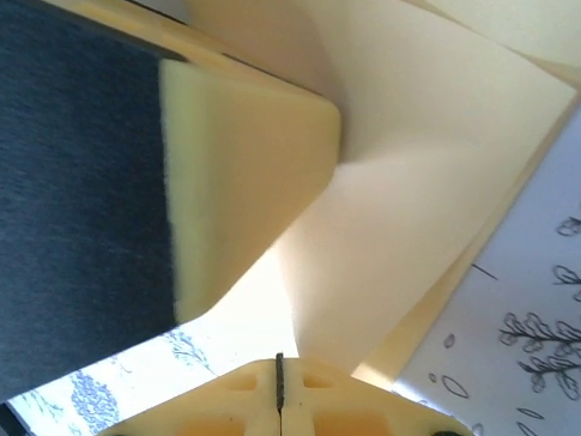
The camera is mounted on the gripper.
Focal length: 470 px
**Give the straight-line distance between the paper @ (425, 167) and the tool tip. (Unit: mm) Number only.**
50

